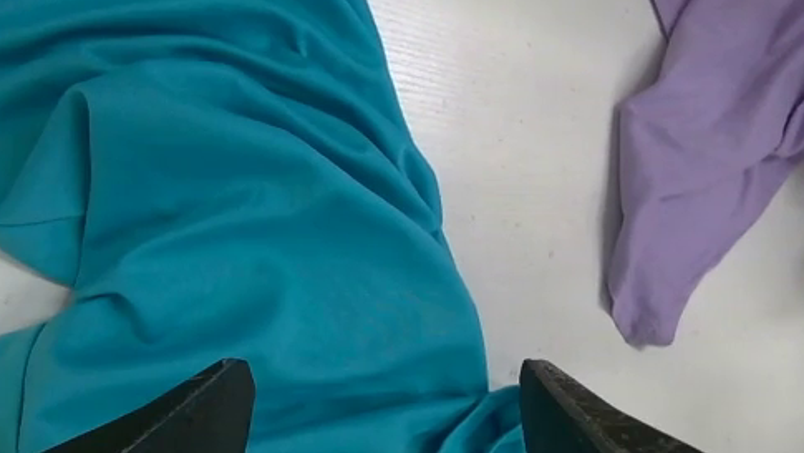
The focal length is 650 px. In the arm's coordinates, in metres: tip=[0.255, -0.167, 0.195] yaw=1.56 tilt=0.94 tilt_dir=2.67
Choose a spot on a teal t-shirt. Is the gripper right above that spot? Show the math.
Teal t-shirt: pixel (154, 103)
Where the gripper would land: (216, 315)
Offset right in the image ≈ -0.024 m
Offset up in the image ≈ 0.084 m
Image right, in the arm's axes = (cos(yaw), sin(yaw)) = (cos(1.56), sin(1.56)) = (0.011, 1.000)
Image up, in the arm's axes = (-sin(yaw), cos(yaw)) = (-1.000, 0.011)
Move = offset right × image right + offset up × image up = -0.024 × (0.011, 1.000) + 0.084 × (-1.000, 0.011) = (-0.084, -0.023) m
New position = tip + move = (0.255, -0.167) + (-0.084, -0.023) = (0.171, -0.190) m
Length of the move = √((-0.084)² + (-0.023)²) = 0.087 m
Lined up (within 0.02 m)? 0.087 ≥ 0.02, so no
